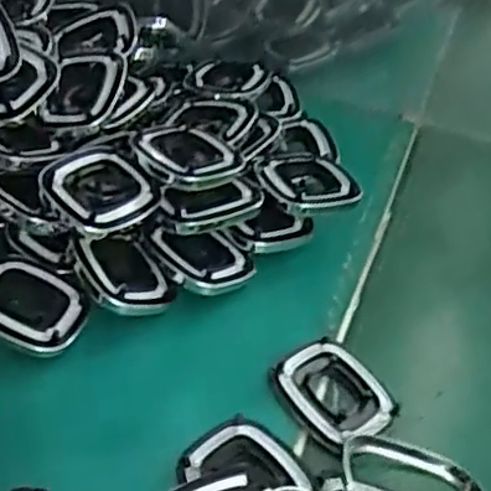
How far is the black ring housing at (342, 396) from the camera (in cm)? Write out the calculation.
Edges: (296, 349), (374, 435)
Physical size ≈ 10.6 cm
Size in pixels = √((374 − 296)² + (435 − 349)²) = 116 px
Focal length ≈ 720 px
Distance = focal length × physical size ÷ size in pixels = 720 × 10.6 ÷ 116 = 65.8 cm
